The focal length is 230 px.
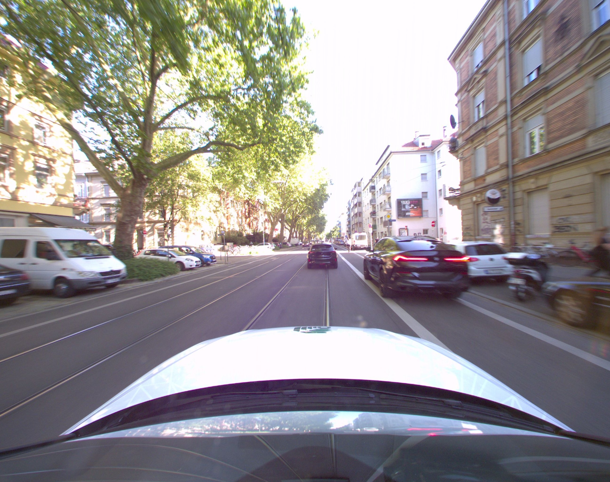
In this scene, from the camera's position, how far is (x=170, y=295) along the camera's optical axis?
716cm

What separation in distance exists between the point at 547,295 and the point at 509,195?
1143 cm

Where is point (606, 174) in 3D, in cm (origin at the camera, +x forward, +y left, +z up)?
(888, -1156, 250)

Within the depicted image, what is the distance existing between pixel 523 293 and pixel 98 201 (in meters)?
47.0

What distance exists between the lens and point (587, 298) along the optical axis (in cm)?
378

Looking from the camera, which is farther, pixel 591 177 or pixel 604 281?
pixel 591 177

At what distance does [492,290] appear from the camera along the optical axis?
6.68 m

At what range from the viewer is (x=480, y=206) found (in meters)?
15.8

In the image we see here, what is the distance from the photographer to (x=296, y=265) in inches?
577

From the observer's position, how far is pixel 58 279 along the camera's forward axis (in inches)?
316

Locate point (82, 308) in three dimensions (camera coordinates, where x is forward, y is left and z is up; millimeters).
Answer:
(6196, 6144, -1851)

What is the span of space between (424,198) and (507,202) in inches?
856

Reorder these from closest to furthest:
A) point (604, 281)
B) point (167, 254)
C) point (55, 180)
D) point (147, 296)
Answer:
point (604, 281) < point (147, 296) < point (167, 254) < point (55, 180)

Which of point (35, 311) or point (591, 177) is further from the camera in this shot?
point (591, 177)

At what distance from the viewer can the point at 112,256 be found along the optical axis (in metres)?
9.38

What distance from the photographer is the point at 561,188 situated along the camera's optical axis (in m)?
10.3

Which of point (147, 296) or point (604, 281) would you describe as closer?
point (604, 281)

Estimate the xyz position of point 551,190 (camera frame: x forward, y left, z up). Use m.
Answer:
(10.71, -11.38, 2.30)

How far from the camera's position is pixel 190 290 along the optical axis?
773 cm

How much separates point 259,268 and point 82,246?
7862 mm

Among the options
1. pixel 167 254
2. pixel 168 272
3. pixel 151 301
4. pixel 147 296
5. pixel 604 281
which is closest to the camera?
pixel 604 281

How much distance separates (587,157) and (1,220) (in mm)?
33766

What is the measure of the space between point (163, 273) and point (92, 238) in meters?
3.55
